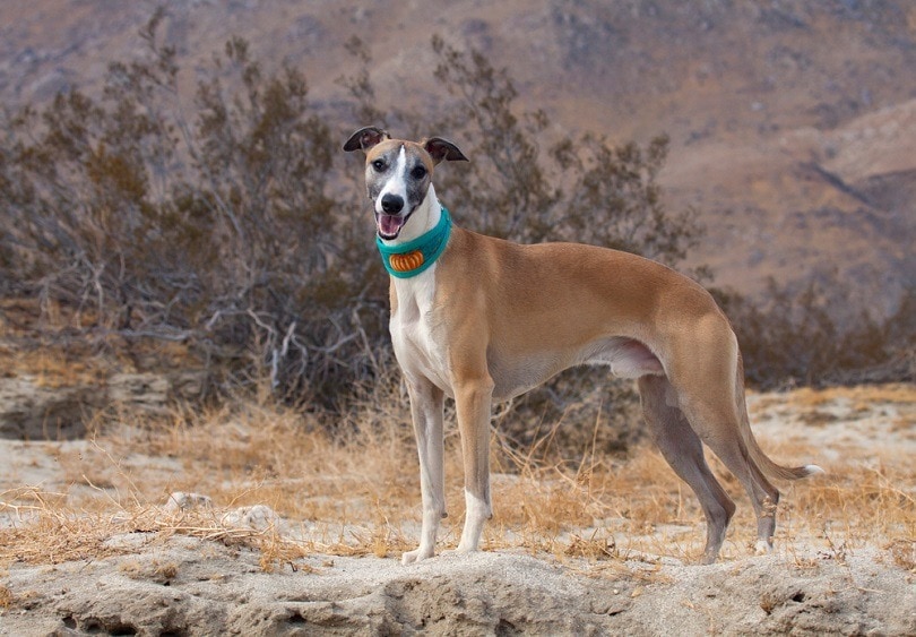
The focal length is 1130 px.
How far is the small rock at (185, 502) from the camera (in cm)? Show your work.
Edges: (164, 504), (211, 499)
Real span: about 25.3 cm
Span in pixels = sqrt((211 - 164)^2 + (504 - 499)^2) = 47 px
Distance from the camera = focal length * real span / span in pixels = 1130 * 25.3 / 47 = 608.3 cm
